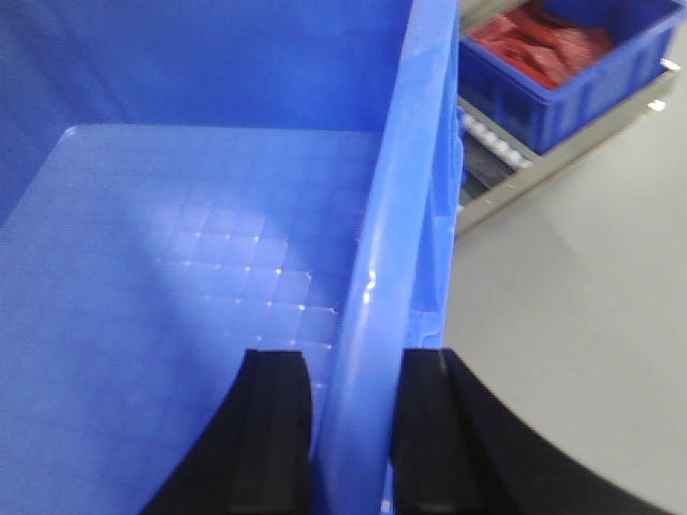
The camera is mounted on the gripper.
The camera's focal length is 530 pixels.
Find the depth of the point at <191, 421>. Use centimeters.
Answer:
28.8 cm
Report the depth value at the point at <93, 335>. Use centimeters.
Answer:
32.3 cm
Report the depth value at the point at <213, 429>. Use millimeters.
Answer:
86 mm
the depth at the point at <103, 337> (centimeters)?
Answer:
32.0 cm
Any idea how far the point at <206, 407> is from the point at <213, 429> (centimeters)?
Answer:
22.6 cm
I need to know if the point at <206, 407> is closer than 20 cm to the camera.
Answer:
no
